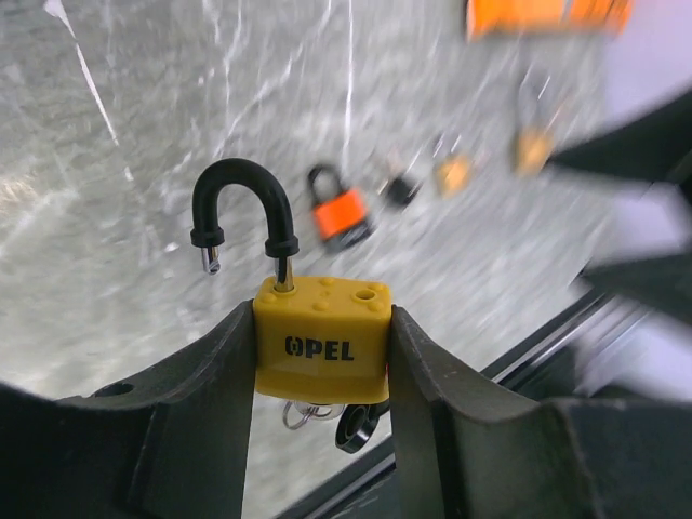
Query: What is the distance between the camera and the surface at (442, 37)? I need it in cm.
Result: Somewhere near 41.4 centimetres.
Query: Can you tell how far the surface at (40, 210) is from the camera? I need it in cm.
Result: Roughly 26.2 centimetres.
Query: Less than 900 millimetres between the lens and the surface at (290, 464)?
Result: yep
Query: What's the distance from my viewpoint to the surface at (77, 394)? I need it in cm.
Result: The surface at (77, 394) sits about 28.3 centimetres away.
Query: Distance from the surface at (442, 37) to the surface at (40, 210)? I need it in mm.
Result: I get 376 millimetres.
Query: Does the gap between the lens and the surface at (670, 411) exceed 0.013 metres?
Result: yep
